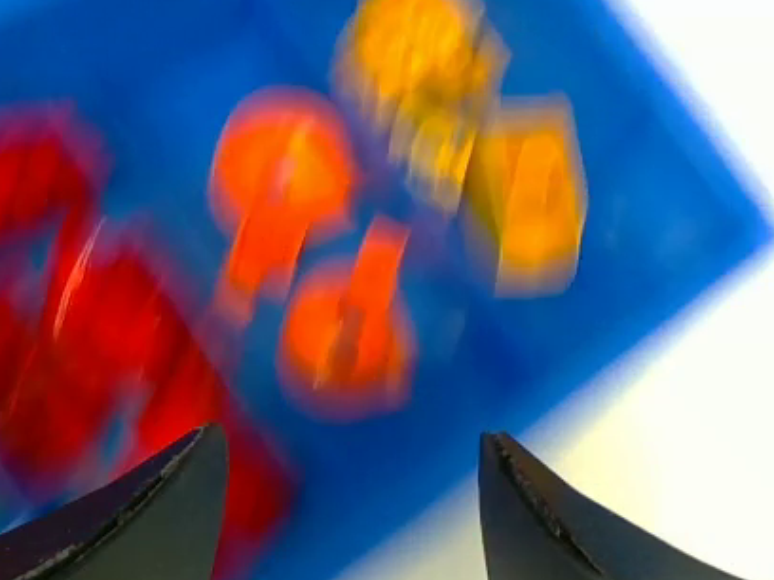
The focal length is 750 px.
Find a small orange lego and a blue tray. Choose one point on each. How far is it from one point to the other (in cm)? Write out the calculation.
Small orange lego: at (346, 332), depth ≈ 28.1 cm
Blue tray: at (150, 19), depth ≈ 26.1 cm
Difference across the image ≈ 13.0 cm
Depth difference = 28.1 − 26.1 = 2.0 cm
Distance = √(difference across the image² + depth difference²) = √(13.0² + 2.0²) = 13.2 cm
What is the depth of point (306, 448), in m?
0.28
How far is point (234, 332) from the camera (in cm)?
27.8
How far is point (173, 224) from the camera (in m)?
0.28
